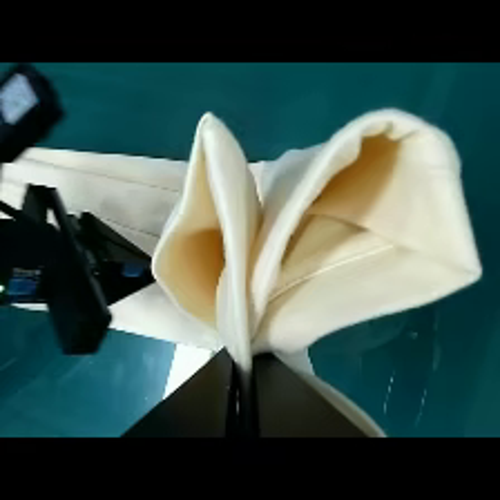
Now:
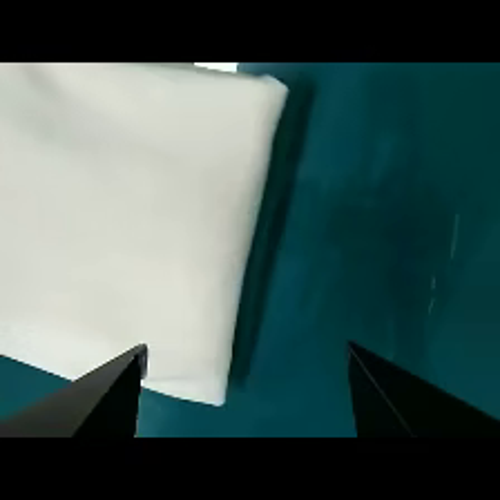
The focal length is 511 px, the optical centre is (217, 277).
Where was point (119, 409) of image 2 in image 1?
on the gripper
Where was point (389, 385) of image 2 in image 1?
on the gripper
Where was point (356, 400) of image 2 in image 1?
on the gripper
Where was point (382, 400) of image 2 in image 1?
on the gripper
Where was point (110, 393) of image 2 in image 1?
on the gripper
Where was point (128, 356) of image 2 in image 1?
on the gripper
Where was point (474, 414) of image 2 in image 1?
on the gripper
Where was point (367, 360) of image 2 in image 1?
on the gripper
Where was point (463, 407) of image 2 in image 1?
on the gripper
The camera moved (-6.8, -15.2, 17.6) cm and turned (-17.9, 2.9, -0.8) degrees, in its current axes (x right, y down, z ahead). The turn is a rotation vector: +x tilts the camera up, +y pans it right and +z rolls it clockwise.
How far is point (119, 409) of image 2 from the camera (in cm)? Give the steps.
In image 1: it moves with the camera, so can't triangulate
Estimated depth ≈ 14.3 cm
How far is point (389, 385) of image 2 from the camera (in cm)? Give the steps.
In image 1: it moves with the camera, so can't triangulate
Estimated depth ≈ 13.2 cm
